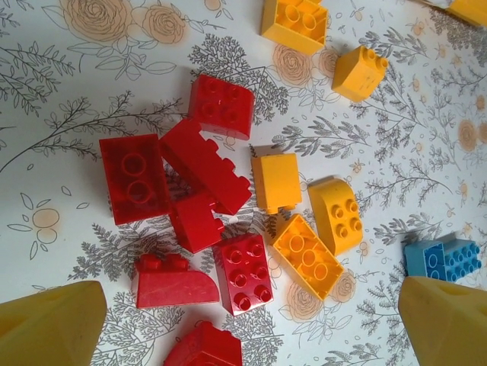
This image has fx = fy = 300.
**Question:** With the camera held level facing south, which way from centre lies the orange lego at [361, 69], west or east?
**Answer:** west

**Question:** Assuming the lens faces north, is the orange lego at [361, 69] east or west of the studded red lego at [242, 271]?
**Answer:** east

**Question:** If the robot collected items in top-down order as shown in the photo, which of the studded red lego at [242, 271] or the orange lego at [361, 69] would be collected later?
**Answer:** the studded red lego

